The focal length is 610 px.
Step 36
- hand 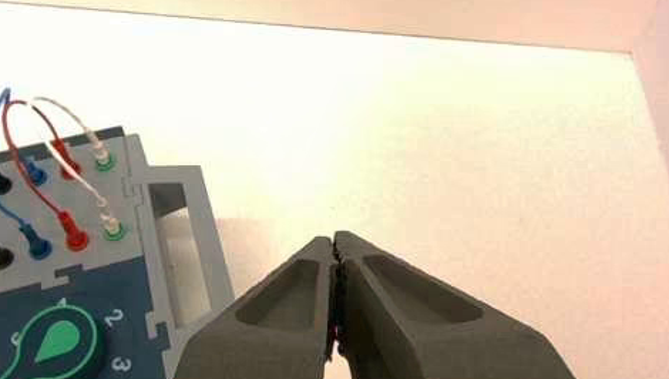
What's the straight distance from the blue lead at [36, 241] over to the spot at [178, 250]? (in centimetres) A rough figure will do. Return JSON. {"value_cm": 11}
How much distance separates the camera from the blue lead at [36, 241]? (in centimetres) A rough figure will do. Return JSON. {"value_cm": 35}
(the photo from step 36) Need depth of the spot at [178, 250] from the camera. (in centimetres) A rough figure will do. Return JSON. {"value_cm": 44}
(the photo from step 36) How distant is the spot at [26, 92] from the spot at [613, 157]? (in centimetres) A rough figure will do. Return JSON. {"value_cm": 53}
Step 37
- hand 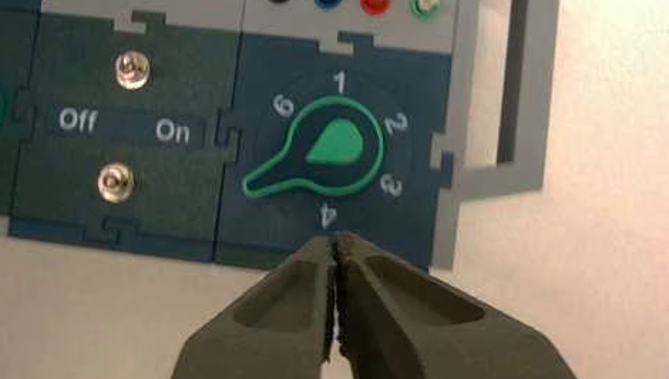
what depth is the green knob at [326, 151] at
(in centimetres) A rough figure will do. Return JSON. {"value_cm": 26}
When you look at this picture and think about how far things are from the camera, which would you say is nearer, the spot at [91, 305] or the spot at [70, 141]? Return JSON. {"value": "spot at [70, 141]"}
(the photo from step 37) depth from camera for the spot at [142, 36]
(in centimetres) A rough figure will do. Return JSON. {"value_cm": 28}
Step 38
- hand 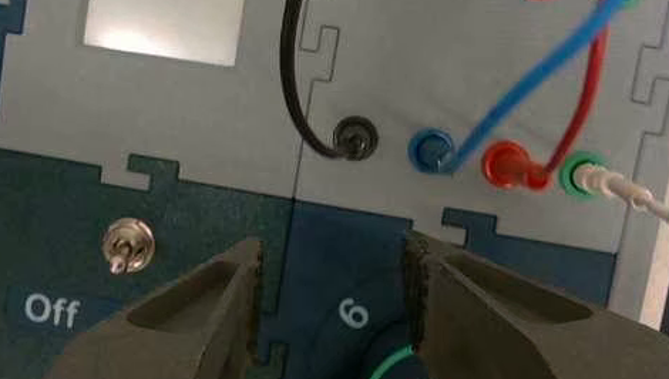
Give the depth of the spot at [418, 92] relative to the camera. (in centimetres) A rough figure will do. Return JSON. {"value_cm": 18}
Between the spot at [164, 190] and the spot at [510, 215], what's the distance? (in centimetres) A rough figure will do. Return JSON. {"value_cm": 11}
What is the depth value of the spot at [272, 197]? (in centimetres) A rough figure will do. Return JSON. {"value_cm": 19}
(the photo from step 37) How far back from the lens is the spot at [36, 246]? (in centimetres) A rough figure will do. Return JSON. {"value_cm": 36}
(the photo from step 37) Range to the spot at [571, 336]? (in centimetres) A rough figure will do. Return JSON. {"value_cm": 36}
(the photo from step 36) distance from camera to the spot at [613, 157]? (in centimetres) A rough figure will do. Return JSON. {"value_cm": 54}
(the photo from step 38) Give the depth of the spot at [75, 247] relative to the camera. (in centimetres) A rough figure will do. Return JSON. {"value_cm": 19}
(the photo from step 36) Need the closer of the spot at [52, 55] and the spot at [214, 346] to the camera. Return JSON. {"value": "spot at [214, 346]"}
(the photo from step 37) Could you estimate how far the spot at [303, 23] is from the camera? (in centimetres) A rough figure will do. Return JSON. {"value_cm": 28}
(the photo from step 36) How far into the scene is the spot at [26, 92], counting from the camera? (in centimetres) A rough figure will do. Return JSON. {"value_cm": 54}
